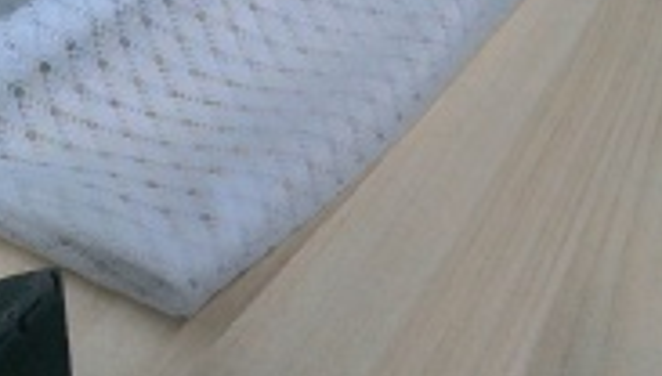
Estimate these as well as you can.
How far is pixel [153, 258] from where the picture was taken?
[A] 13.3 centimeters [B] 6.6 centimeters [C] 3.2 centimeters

A

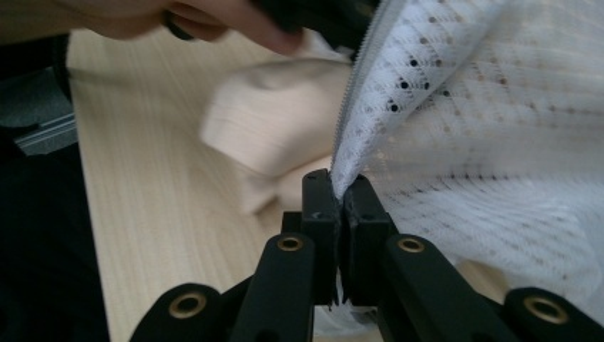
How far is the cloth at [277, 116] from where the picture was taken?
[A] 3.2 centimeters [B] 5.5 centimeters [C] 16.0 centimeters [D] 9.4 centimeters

C

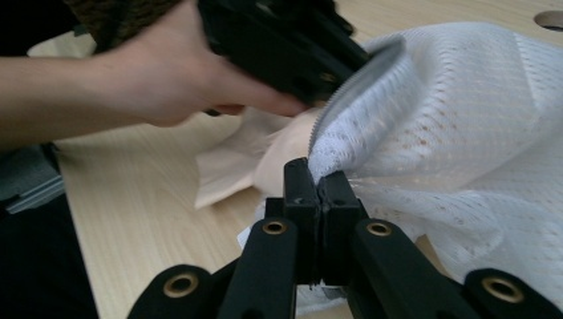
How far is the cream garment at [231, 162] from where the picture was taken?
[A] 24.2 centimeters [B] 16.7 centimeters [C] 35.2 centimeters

A

